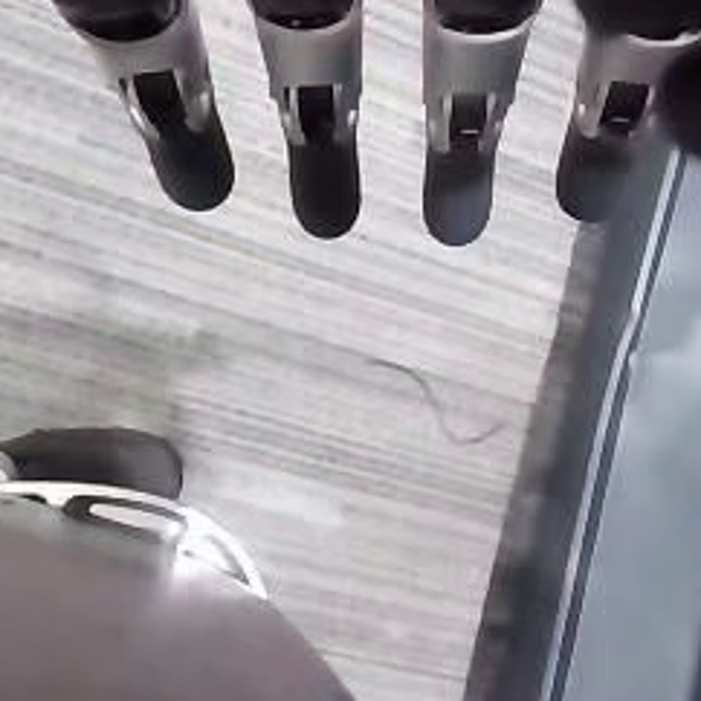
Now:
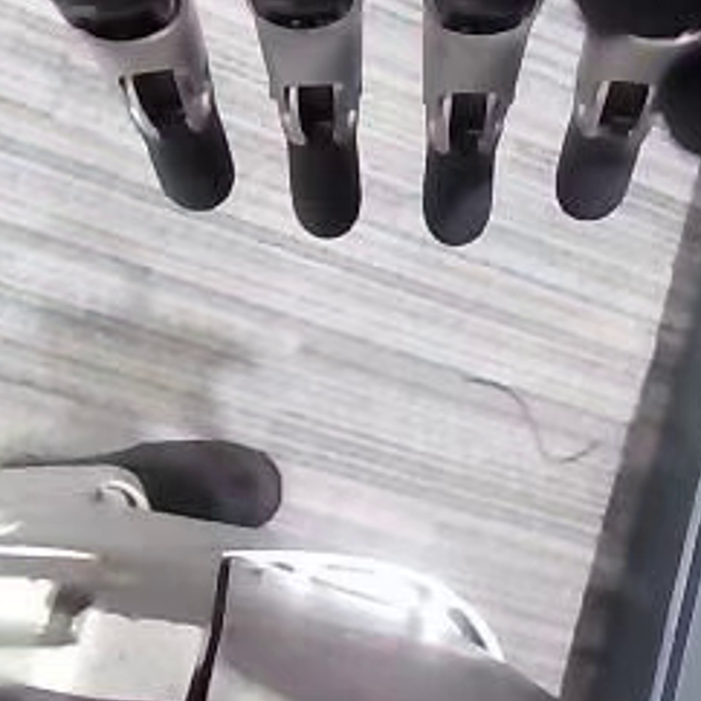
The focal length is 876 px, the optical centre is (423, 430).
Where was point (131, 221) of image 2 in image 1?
[19, 204]
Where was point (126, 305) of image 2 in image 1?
[15, 291]
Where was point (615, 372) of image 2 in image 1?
[518, 353]
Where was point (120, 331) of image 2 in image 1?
[9, 317]
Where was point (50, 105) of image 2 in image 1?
out of view
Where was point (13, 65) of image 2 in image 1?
out of view
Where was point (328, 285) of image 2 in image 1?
[229, 269]
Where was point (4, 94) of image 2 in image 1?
out of view
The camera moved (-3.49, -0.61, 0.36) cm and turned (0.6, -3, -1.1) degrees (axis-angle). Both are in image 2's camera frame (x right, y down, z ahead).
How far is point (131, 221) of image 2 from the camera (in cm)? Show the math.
In image 1: (19, 204)
Lens distortion: small
Corrected for the turn = (19, 204) rotated by (-0.6, 3, 1.1) degrees = (79, 212)
Parallax in x = 79 − 131 = -52 px
Pixels from centre = 79 − 423 = -344 px
Depth = (focal length × move right − pixels from centre × move ahead) ÷ parallax = (876 × (-3.49) − (-344) × 0.36) ÷ (-52) = (-3057.24 − (-123.84)) ÷ (-52) = -2933.4 ÷ (-52) = 56.4 cm
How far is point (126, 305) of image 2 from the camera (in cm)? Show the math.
In image 1: (15, 291)
Lens distortion: small
Corrected for the turn = (15, 291) rotated by (-0.6, 3, 1.1) degrees = (73, 296)
Parallax in x = 73 − 126 = -53 px
Pixels from centre = 73 − 423 = -350 px
Depth = (focal length × move right − pixels from centre × move ahead) ÷ parallax = (876 × (-3.49) − (-350) × 0.36) ÷ (-53) = (-3057.24 − (-126)) ÷ (-53) = -2931.24 ÷ (-53) = 55.3 cm
